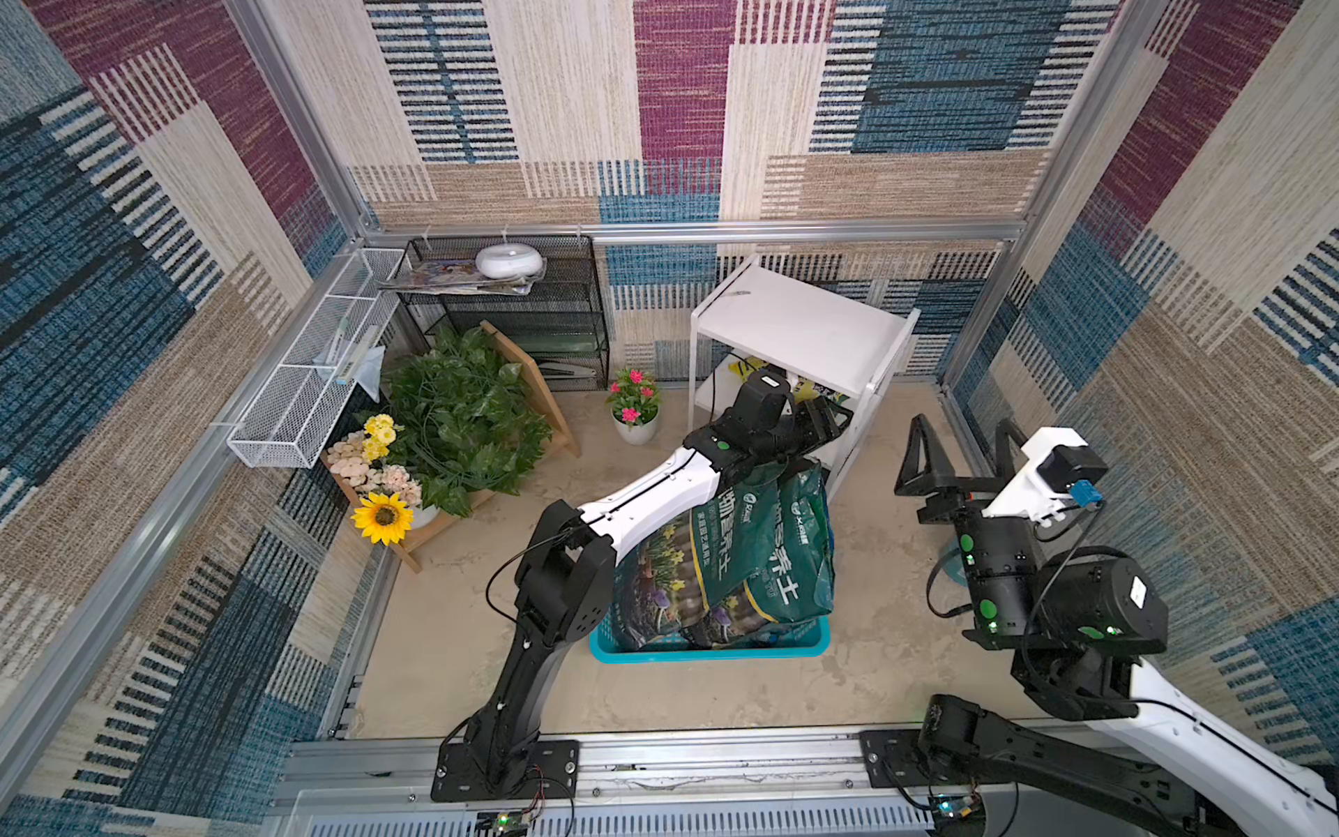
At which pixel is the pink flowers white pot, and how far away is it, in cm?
(634, 404), 100.5 cm
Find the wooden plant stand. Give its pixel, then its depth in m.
(560, 432), 1.025 m
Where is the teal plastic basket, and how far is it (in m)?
(614, 639), 0.831 m
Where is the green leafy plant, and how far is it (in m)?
(463, 418), 0.862 m
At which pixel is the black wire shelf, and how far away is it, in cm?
(533, 290), 85.0 cm
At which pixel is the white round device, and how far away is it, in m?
(498, 259), 0.902 m
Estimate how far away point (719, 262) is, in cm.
103.5
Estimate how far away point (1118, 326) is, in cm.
78.7
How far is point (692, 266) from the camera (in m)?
1.036
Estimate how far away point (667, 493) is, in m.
0.600
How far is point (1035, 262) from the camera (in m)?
0.967
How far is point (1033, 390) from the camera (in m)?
0.980
